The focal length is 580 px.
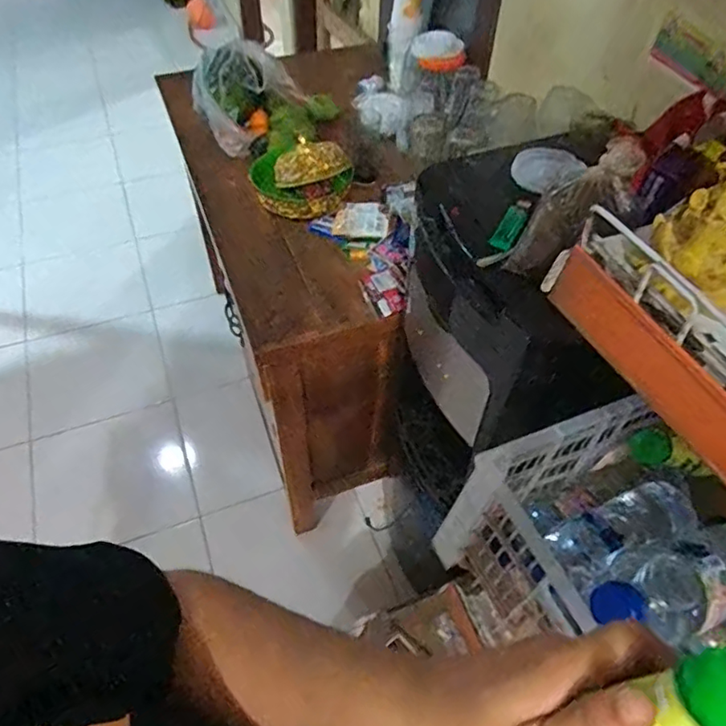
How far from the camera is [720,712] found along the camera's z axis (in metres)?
0.21

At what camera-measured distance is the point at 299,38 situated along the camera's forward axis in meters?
2.22

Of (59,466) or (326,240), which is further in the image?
(59,466)

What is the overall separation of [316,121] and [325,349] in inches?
21.79

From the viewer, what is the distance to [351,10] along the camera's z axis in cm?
197.5

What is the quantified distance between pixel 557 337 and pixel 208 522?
1161 mm

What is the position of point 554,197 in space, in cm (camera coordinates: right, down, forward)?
(18.5, -15.9, 55.6)

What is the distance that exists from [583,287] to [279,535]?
48.73 inches

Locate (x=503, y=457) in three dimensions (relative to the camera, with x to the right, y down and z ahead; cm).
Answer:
(11.4, 7.6, 46.5)

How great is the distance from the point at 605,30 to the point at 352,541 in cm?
117.6

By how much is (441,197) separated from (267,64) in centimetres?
67.8

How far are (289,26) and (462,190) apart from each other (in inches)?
74.32

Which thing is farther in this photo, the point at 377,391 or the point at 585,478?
the point at 377,391

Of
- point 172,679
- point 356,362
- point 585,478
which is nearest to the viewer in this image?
point 172,679

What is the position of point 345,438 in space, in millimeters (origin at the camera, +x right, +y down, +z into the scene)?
(-36, 158, 1204)

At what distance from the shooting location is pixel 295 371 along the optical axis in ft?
3.21

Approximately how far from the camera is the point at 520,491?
0.53m

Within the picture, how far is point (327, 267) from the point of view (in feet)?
3.42

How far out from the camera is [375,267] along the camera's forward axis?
1.00 meters

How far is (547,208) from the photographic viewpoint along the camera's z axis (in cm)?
56.4

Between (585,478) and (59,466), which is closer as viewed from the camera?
(585,478)

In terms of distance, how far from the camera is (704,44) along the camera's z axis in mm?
706

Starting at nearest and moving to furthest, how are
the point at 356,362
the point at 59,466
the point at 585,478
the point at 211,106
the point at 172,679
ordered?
the point at 172,679 → the point at 585,478 → the point at 356,362 → the point at 211,106 → the point at 59,466
